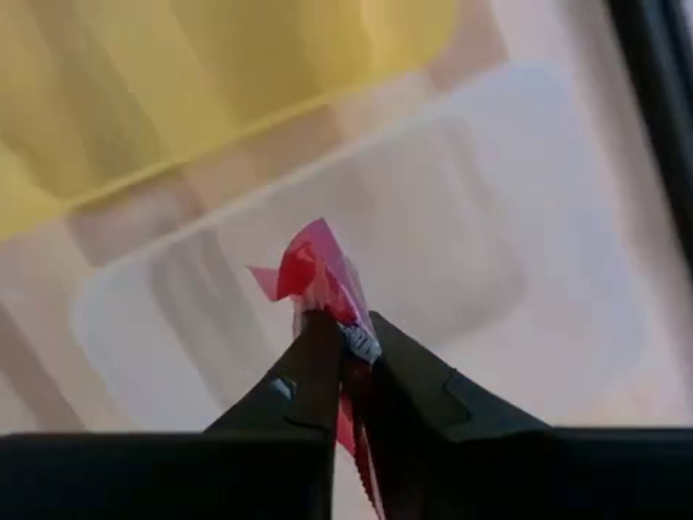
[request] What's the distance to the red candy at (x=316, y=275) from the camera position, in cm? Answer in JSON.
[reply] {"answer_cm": 10.7}
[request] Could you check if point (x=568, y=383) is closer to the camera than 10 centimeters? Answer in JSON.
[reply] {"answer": false}
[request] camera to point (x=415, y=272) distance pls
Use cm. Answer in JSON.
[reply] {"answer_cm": 23.7}
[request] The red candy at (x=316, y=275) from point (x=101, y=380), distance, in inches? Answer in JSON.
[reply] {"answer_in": 6.6}
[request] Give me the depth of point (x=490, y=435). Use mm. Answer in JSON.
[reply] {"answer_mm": 58}
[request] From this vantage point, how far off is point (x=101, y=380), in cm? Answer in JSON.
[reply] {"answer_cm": 21.9}
